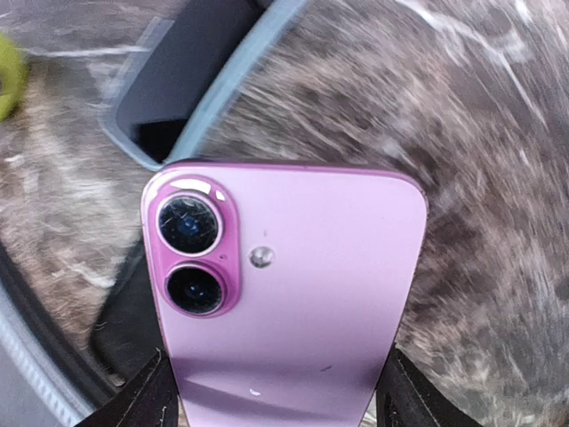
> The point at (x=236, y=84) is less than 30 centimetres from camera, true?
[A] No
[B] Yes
B
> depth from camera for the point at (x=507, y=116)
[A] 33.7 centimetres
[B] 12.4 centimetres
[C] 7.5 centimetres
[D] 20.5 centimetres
B
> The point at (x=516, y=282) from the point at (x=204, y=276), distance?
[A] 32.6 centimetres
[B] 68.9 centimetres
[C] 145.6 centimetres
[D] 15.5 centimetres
D
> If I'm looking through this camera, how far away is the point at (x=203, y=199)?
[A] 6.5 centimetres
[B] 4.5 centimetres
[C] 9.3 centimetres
A
